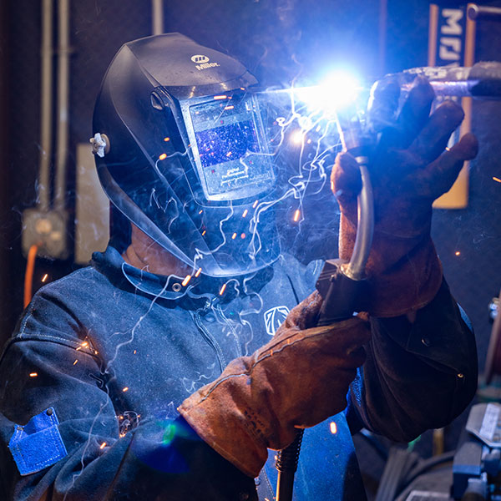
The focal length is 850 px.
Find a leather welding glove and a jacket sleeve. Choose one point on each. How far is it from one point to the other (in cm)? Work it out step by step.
Leather welding glove: pixel (403, 194), depth ≈ 96.4 cm
Jacket sleeve: pixel (415, 371), depth ≈ 106.5 cm
Difference in the image plane ≈ 21.8 cm
Depth difference = 106.5 − 96.4 = 10.1 cm
Total distance = √(difference in the image plane² + depth difference²) = √(21.8² + 10.1²) = 24.0 cm
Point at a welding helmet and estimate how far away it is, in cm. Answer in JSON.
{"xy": [188, 154], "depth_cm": 116.5}
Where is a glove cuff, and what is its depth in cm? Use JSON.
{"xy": [226, 424], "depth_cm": 99.9}
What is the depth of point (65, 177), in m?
1.17
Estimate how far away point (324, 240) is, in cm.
127.4
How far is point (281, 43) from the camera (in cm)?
118.6
